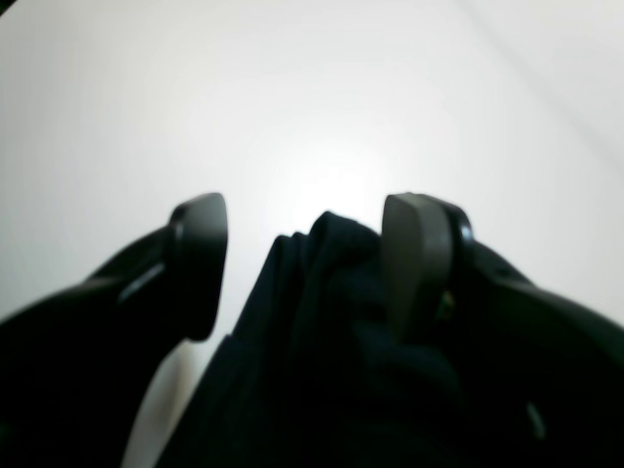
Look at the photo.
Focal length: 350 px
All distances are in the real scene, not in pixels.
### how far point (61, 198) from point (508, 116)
~29.6 cm

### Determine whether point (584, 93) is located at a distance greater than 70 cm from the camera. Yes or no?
no

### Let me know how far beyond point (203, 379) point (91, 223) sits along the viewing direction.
Point (91, 223) sits 3.4 cm further back.

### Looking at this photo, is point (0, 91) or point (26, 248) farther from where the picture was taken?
Point (0, 91) lies farther out.

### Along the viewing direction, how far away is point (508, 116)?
That's 25.0 cm.

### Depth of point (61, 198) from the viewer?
I'd say 20.4 cm.

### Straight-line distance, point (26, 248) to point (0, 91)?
approx 11.8 cm

